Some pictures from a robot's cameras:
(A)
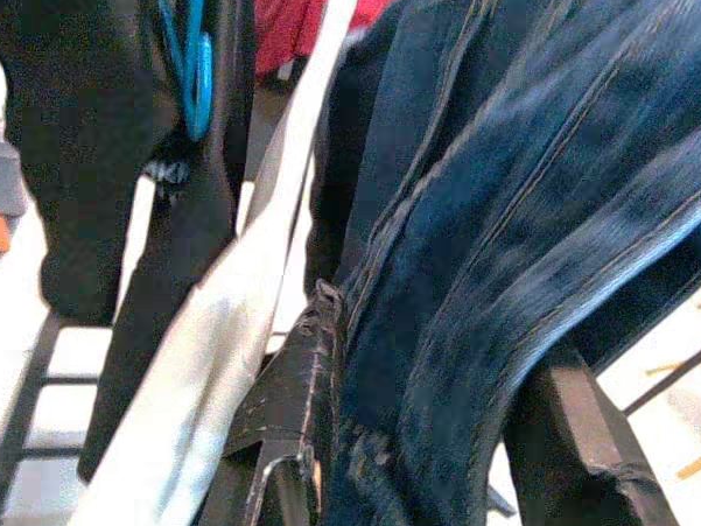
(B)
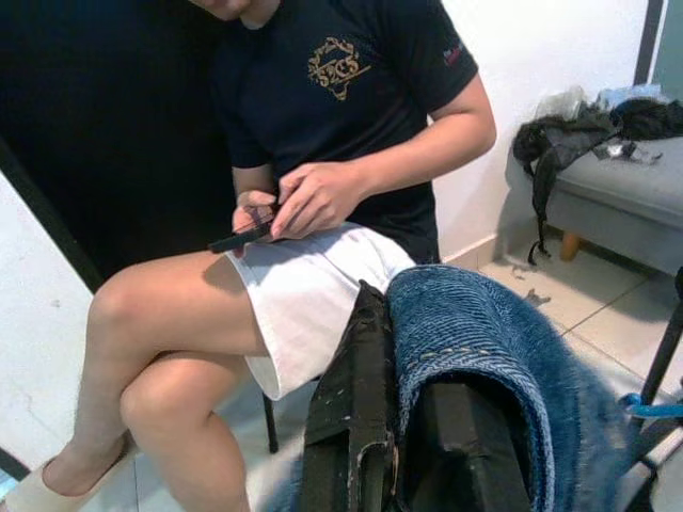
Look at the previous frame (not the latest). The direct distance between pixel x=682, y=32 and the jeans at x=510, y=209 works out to 4.0 cm.
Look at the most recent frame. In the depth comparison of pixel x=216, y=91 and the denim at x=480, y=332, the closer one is the denim at x=480, y=332.
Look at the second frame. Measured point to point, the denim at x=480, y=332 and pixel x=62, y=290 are 92.5 cm apart.
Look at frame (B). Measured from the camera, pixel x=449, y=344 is 6.6 cm away.
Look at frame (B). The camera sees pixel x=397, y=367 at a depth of 6.8 cm.
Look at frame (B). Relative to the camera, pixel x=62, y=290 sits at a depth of 80.7 cm.
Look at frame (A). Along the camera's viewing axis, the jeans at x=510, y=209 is 9.5 cm out.
